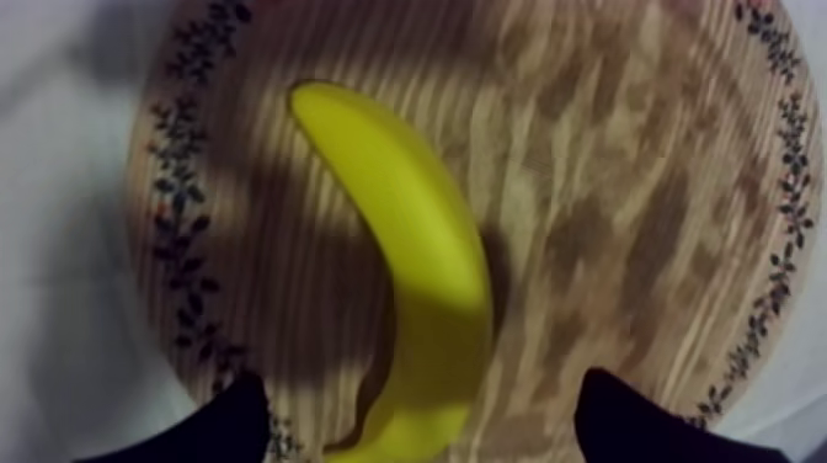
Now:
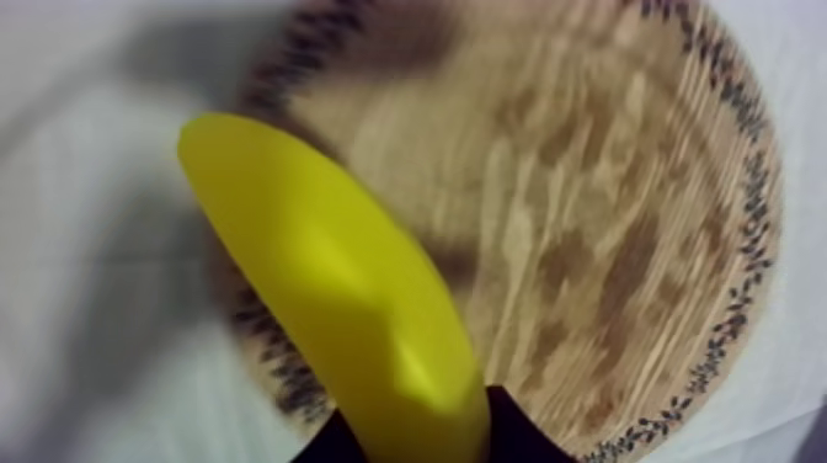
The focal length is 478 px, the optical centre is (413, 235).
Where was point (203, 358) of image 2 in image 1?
[168, 396]
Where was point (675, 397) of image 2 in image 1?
[713, 386]
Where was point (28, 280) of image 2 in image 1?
out of view
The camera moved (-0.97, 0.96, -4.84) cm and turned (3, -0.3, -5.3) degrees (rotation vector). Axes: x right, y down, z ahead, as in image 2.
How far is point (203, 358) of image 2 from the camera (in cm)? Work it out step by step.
In image 1: (168, 396)
Lens distortion: too large to triangulate
Depth by eye ≈ 26.6 cm
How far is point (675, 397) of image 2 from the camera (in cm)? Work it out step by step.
In image 1: (713, 386)
Lens distortion: too large to triangulate
Depth by eye ≈ 29.5 cm
